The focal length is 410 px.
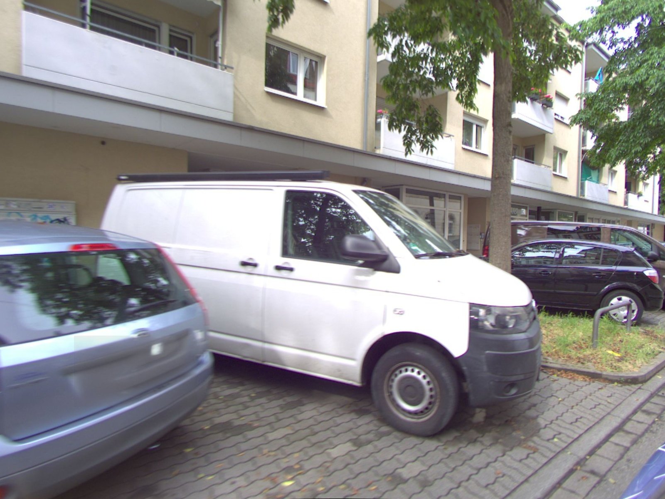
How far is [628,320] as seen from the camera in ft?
20.7

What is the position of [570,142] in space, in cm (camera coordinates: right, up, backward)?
(1290, 561, -2208)

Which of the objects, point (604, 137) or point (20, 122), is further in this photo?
point (604, 137)

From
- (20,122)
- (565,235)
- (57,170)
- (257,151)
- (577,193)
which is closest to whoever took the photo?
(20,122)

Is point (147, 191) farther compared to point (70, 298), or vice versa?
point (147, 191)

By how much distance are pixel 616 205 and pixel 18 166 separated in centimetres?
2668

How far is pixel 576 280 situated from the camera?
292 inches

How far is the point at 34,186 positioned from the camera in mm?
7372

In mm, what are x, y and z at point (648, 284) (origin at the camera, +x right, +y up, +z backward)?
(5517, -588, -7107)

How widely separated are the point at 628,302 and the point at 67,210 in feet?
29.8

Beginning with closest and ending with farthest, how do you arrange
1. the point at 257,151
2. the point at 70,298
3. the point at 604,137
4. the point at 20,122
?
the point at 70,298, the point at 20,122, the point at 257,151, the point at 604,137

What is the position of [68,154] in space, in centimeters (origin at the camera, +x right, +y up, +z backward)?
(-486, 169, -768)

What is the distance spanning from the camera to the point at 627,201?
94.6ft

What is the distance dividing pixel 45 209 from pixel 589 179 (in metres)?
25.4

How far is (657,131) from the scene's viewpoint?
50.3 feet

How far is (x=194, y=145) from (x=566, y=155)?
821 inches

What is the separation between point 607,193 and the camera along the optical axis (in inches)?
986

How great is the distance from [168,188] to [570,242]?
7004 mm

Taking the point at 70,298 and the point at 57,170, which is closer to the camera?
the point at 70,298

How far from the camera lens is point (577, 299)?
7433 mm

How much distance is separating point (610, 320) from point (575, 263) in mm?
1567

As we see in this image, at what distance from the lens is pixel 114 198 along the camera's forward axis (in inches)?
187

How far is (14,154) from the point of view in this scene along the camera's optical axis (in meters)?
7.16
